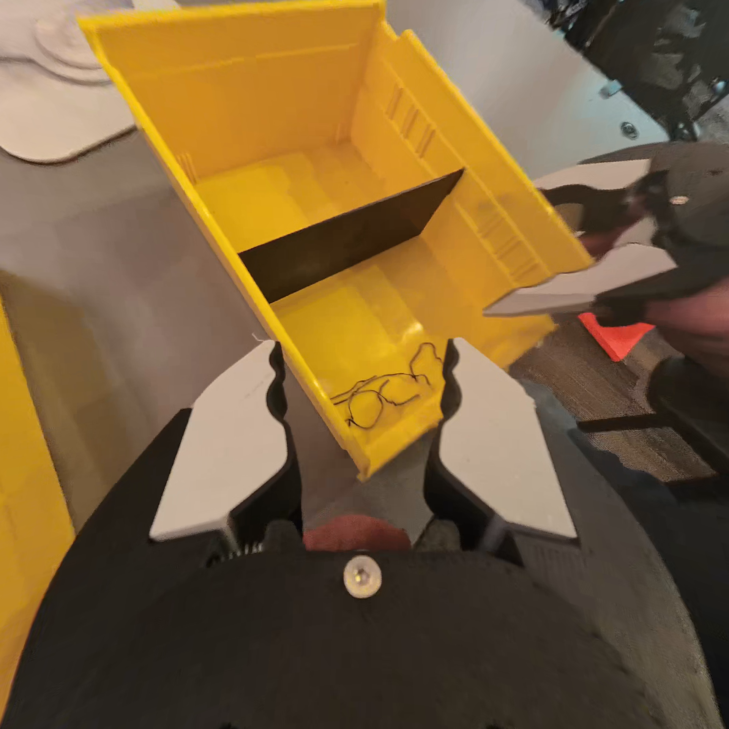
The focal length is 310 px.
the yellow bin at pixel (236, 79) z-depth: 21.9 centimetres
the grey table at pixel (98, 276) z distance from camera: 22.7 centimetres
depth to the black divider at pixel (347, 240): 23.4 centimetres
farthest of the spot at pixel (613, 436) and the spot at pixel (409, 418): the spot at pixel (613, 436)
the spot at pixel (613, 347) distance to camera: 126.5 centimetres
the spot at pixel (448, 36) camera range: 43.1 centimetres
